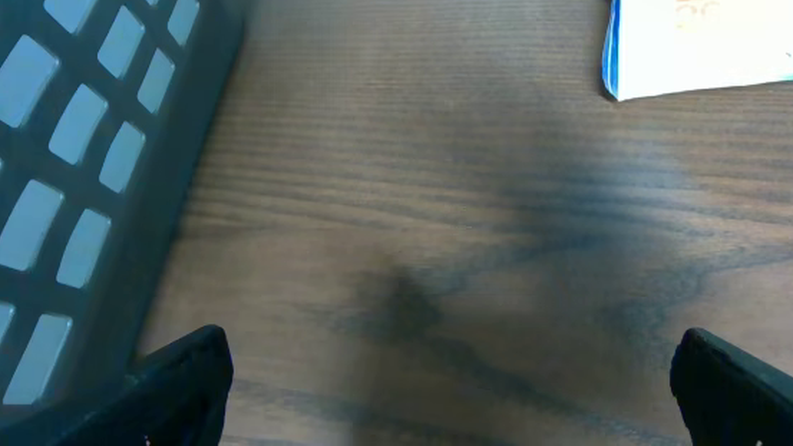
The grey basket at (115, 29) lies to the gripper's left.
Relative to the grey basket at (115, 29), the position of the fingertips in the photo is lower.
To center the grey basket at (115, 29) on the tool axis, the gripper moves 12 cm left and 5 cm up.
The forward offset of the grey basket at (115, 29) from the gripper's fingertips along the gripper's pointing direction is 10 cm.
